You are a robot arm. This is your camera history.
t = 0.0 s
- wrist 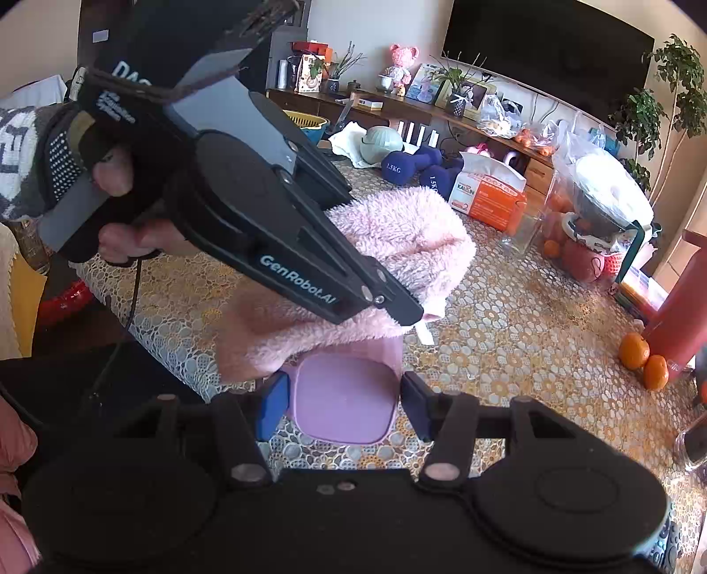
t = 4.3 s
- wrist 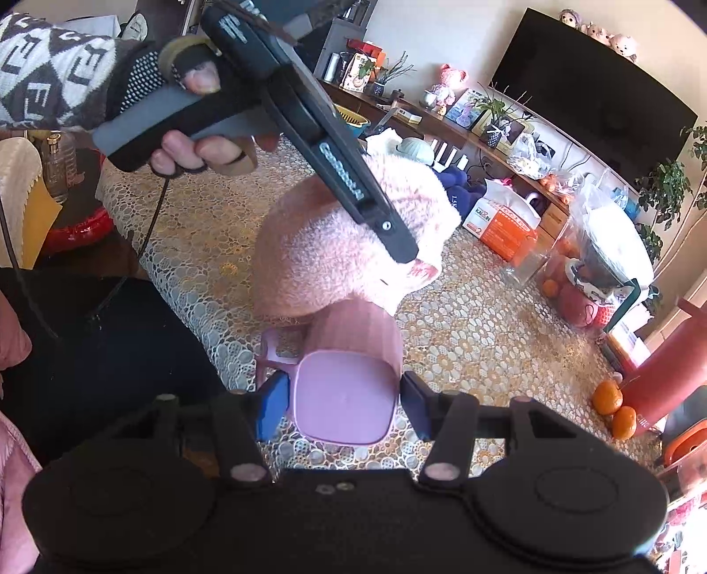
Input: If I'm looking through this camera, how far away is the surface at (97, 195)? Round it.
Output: 36cm.
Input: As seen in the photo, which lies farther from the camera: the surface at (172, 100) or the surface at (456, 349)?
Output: The surface at (456, 349).
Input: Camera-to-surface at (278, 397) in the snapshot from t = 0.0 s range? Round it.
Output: 12cm.
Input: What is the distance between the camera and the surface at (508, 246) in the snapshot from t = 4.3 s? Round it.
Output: 54cm.
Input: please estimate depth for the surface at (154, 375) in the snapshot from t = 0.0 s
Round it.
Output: 27cm.
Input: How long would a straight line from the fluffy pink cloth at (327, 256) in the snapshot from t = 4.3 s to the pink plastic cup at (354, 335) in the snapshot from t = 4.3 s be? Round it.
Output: 5cm.
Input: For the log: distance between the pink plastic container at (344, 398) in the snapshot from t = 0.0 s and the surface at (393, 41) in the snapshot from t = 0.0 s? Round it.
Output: 243cm.
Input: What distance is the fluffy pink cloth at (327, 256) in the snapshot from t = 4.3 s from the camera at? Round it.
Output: 18cm.
